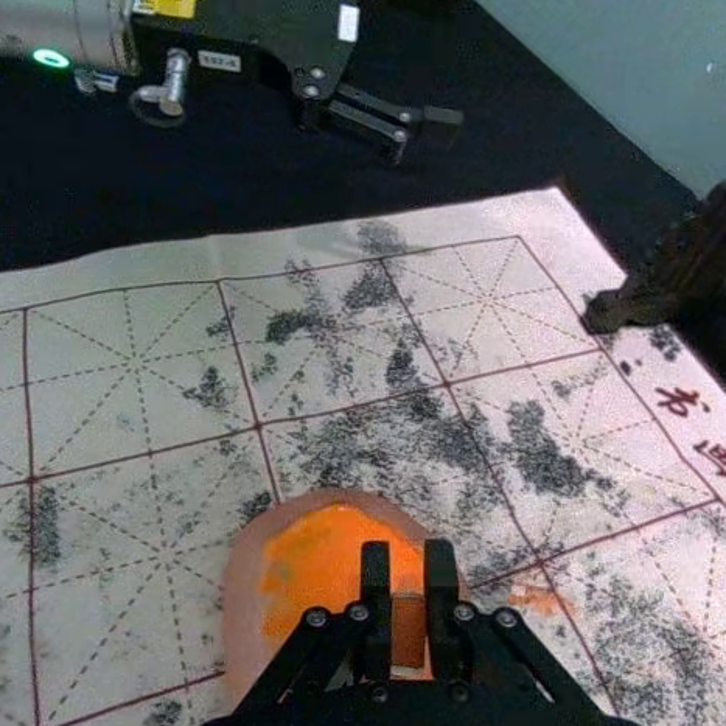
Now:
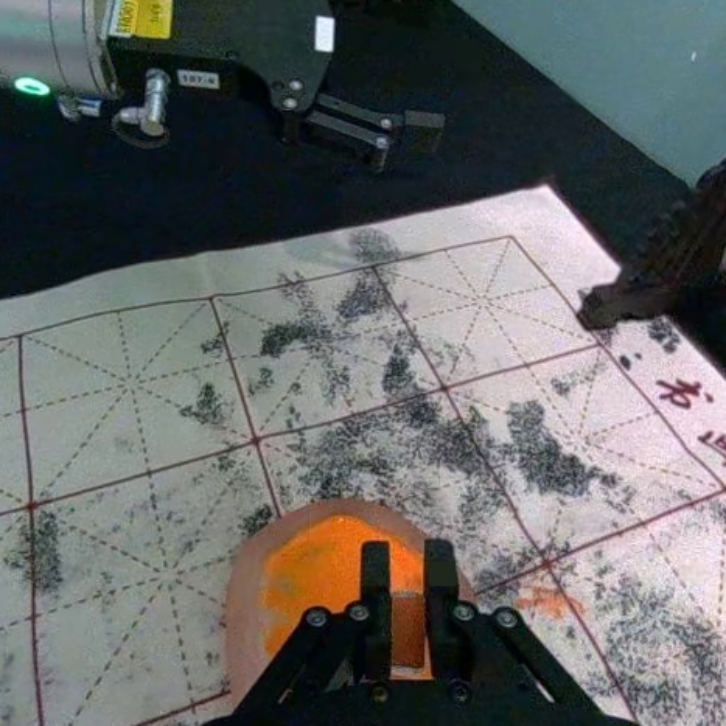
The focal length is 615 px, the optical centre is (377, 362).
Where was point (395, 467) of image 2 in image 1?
[395, 459]
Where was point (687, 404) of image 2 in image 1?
[685, 413]
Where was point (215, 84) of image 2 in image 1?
[236, 67]
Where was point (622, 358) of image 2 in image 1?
[623, 363]
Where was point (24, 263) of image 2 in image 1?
[30, 236]
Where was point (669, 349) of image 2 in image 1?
[669, 357]
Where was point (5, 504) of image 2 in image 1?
[5, 476]
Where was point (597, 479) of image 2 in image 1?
[593, 482]
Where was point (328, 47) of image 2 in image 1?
[352, 37]
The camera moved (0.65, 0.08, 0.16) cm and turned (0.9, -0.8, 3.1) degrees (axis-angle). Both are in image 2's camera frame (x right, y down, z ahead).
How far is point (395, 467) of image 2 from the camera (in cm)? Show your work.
Match in image 1: (395, 459)
Lens distortion: small
With the camera's turn undone = (395, 459) rotated by (-0.9, 0.8, -3.1) degrees = (409, 468)
Disparity in x = 409 − 395 = 14 px
Pixels from centre = 409 − 377 = 32 px
Depth = (focal length × move right − pixels from centre × move ahead) ÷ disparity = (615 × 0.65 − 32 × 0.16) ÷ 14 = (399.75 − 5.12) ÷ 14 = 394.63 ÷ 14 = 28.2 cm
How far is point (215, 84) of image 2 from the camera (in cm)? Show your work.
Match in image 1: (236, 67)
Lens distortion: small
With the camera's turn undone = (236, 67) rotated by (-0.9, 0.8, -3.1) degrees = (231, 87)
Disparity in x = 231 − 215 = 16 px
Pixels from centre = 231 − 377 = -146 px
Depth = (focal length × move right − pixels from centre × move ahead) ÷ disparity = (615 × 0.65 − (-146) × 0.16) ÷ 16 = (399.75 − (-23.36)) ÷ 16 = 423.11 ÷ 16 = 26.4 cm
